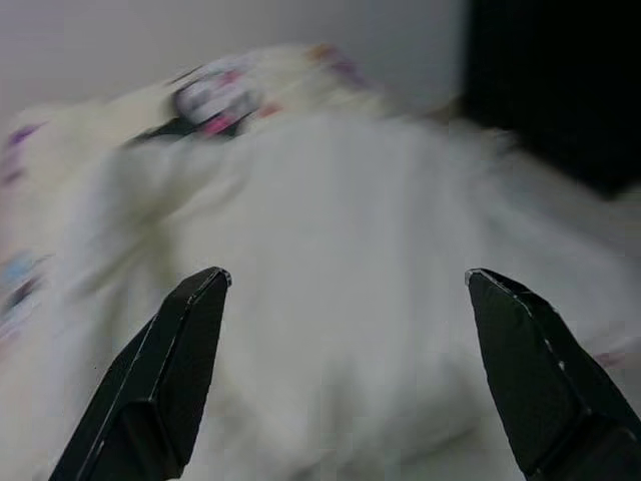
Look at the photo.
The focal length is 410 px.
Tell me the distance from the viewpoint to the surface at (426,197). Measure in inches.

Around 15.0 inches.

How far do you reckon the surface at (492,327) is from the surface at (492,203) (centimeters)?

Just about 32.1 centimeters.

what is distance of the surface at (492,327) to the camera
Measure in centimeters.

Approximately 10.0 centimeters.

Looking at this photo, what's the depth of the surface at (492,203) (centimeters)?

Somewhere near 39.2 centimeters.

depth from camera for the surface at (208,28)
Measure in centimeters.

Looks like 81.3 centimeters.

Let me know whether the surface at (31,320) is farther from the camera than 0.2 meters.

Yes.

